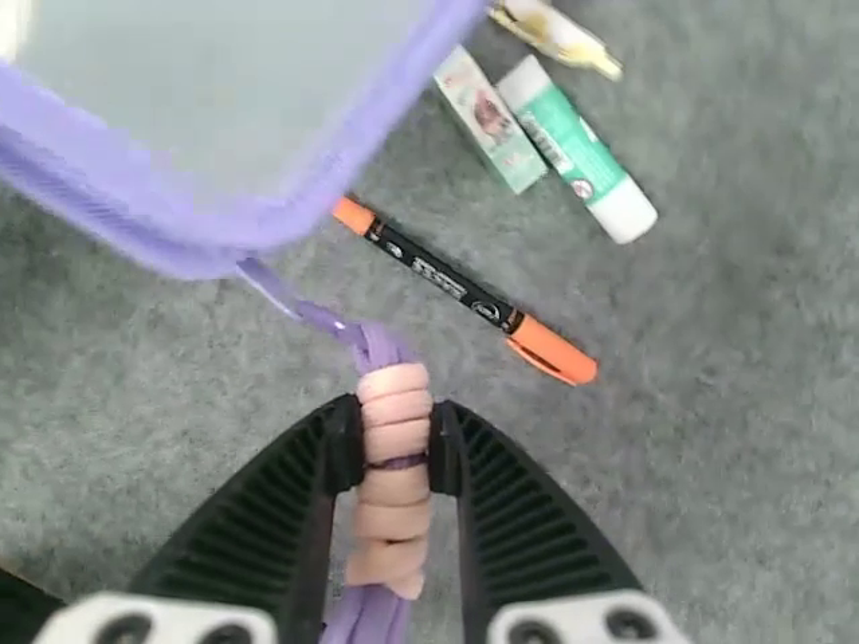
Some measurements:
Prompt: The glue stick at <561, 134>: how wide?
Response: 1.9cm

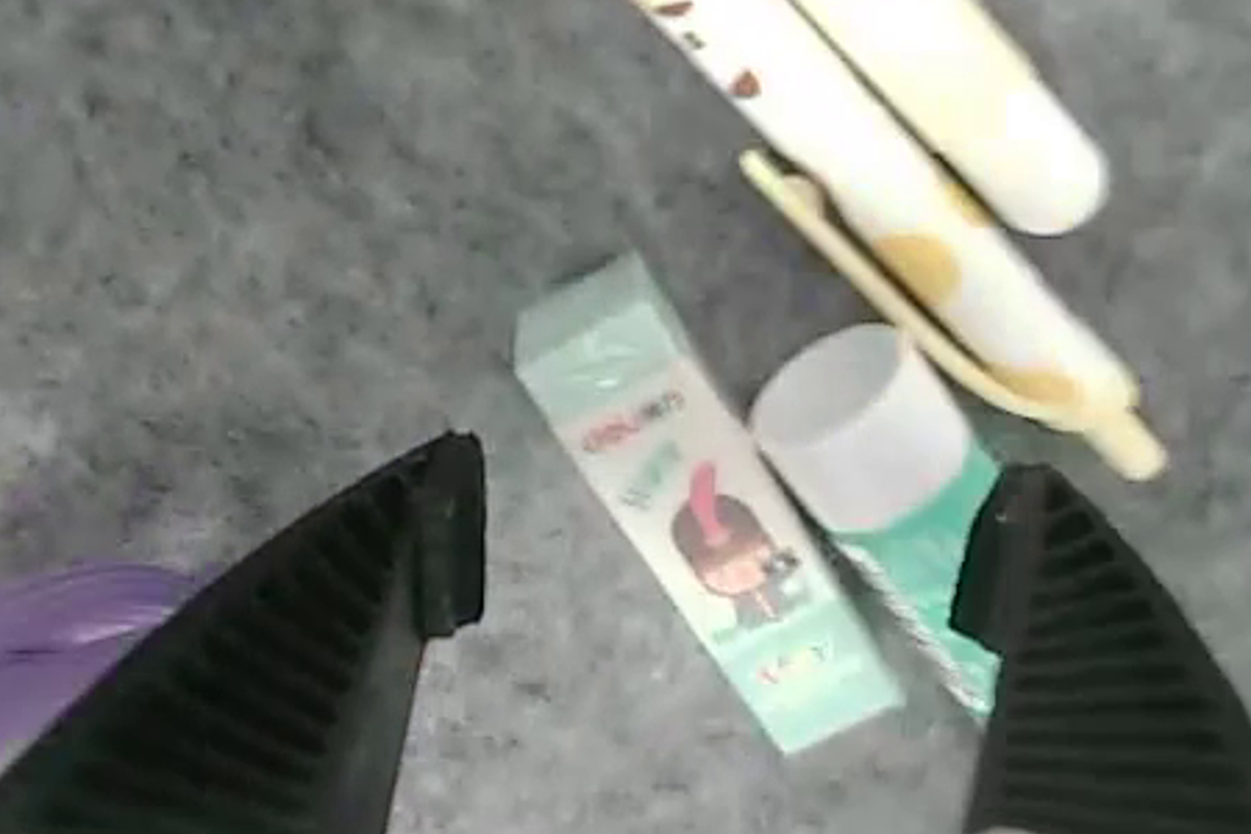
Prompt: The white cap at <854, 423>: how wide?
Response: 1.9cm

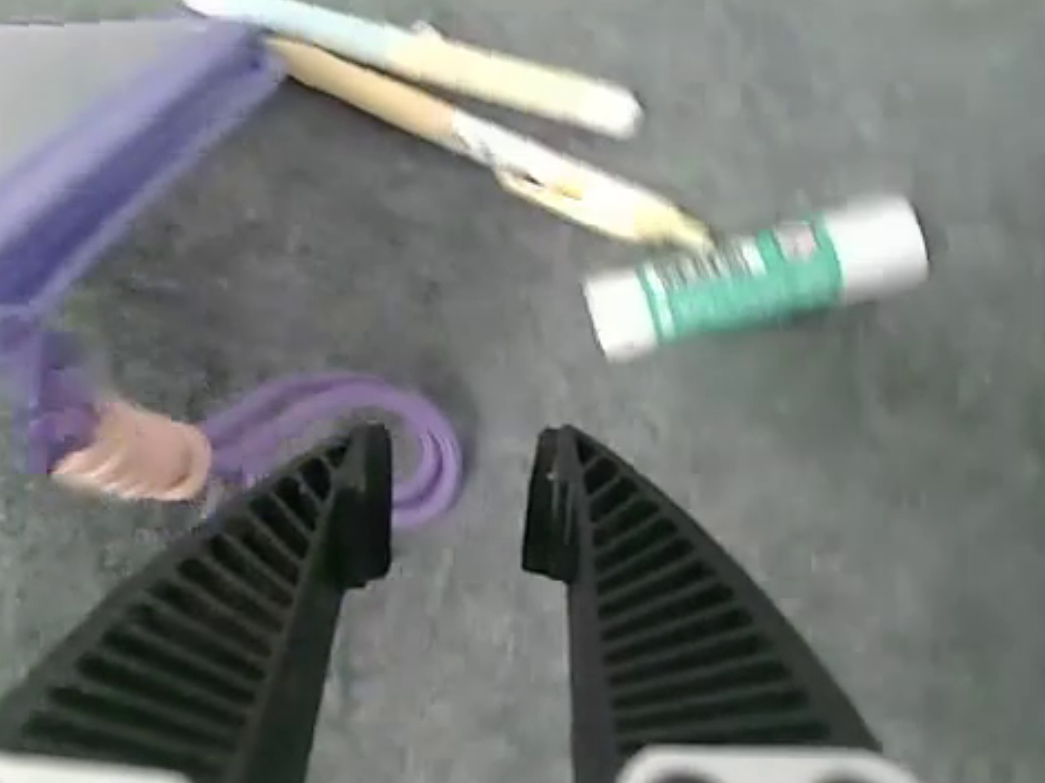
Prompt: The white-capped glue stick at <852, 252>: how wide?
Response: 2.2cm

